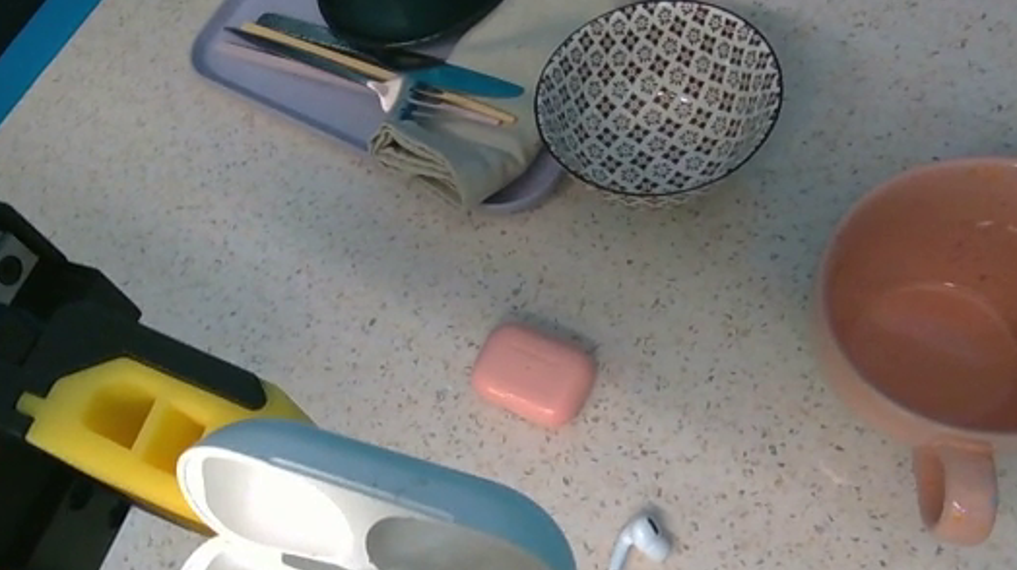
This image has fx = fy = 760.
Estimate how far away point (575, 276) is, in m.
0.42
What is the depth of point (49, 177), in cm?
57.5
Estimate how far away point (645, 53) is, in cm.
41.0
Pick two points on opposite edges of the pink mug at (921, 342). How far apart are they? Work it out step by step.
Actual size ≈ 14.2 cm
Opposite edges: (921, 167), (921, 520)
Apparent size = 520 − 167 = 353 px
